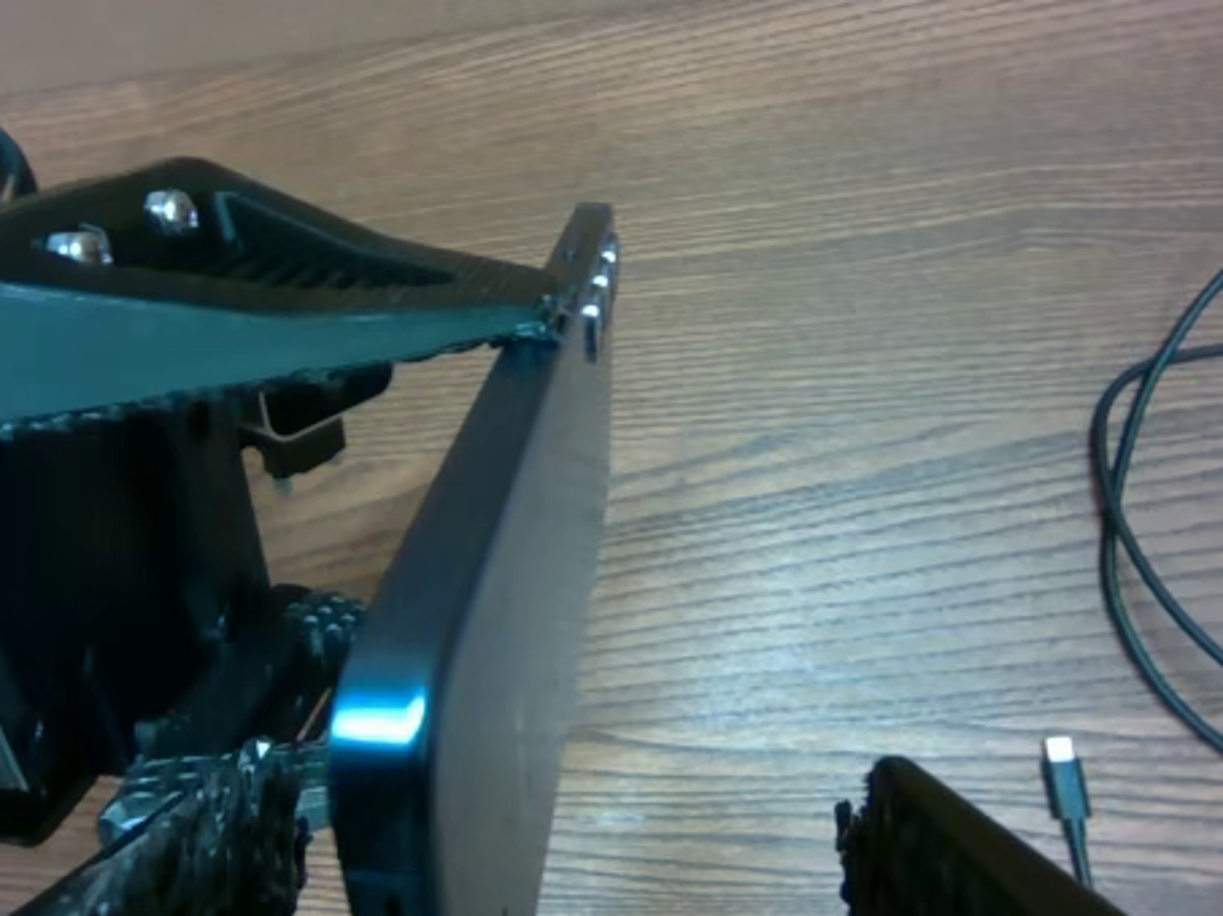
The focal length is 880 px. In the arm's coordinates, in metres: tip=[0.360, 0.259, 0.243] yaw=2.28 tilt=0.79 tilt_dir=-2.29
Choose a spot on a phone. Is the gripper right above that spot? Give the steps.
Phone: at (476, 617)
Going straight down, the gripper lands at: (687, 800)
Offset right in the image ≈ -0.005 m
Offset up in the image ≈ 0.015 m
Image right, in the arm's axes = (cos(yaw), sin(yaw)) = (cos(2.28), sin(2.28)) = (-0.651, 0.759)
Image up, in the arm's axes = (-sin(yaw), cos(yaw)) = (-0.759, -0.651)
Move = offset right · image right + offset up · image up = -0.005 · (-0.651, 0.759) + 0.015 · (-0.759, -0.651) = (-0.008, -0.014) m
Goal = tip + move = (0.360, 0.259) + (-0.008, -0.014) = (0.352, 0.245) m
Length of the move = √((-0.008)² + (-0.014)²) = 0.016 m
Lined up (within 0.02 m)? 0.016 < 0.02, so yes
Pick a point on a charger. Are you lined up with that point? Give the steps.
Charger: at (1110, 509)
Going straight down, the gripper lands at: (687, 800)
Offset right in the image ≈ 0.166 m
Offset up in the image ≈ 0.106 m
Image right, in the arm's axes = (cos(yaw), sin(yaw)) = (cos(2.28), sin(2.28)) = (-0.651, 0.759)
Image up, in the arm's axes = (-sin(yaw), cos(yaw)) = (-0.759, -0.651)
Move = offset right · image right + offset up · image up = 0.166 · (-0.651, 0.759) + 0.106 · (-0.759, -0.651) = (-0.189, 0.057) m
Goal = tip + move = (0.360, 0.259) + (-0.189, 0.057) = (0.171, 0.316) m
Length of the move = √((-0.189)² + 0.057²) = 0.197 m
Lined up (within 0.02 m)? 0.197 ≥ 0.02, so no
